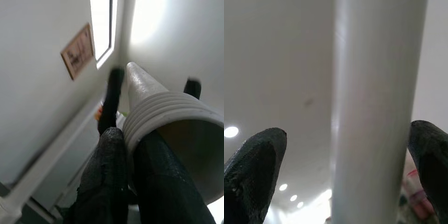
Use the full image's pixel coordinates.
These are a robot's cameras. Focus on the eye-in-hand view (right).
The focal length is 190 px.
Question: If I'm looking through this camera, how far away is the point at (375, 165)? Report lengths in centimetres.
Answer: About 7.9 centimetres

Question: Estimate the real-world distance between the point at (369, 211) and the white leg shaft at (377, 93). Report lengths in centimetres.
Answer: About 5.0 centimetres

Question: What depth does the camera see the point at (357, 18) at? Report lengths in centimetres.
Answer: About 6.7 centimetres

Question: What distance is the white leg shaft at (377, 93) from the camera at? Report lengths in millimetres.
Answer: About 74 millimetres

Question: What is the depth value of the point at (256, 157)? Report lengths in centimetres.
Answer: About 6.9 centimetres

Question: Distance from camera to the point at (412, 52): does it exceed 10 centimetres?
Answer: No

